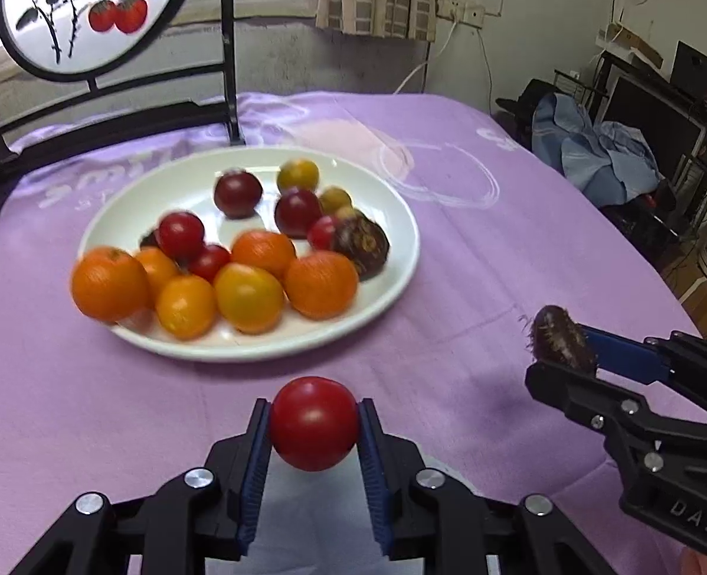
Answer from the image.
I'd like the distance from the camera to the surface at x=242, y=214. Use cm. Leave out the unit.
29.3
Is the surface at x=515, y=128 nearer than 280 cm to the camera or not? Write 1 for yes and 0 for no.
1
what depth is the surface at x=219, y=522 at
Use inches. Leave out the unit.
2.4
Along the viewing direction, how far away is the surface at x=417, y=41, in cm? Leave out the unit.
96.3
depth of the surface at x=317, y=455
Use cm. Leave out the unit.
10.2
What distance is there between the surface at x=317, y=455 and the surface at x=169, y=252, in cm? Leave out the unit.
16.2
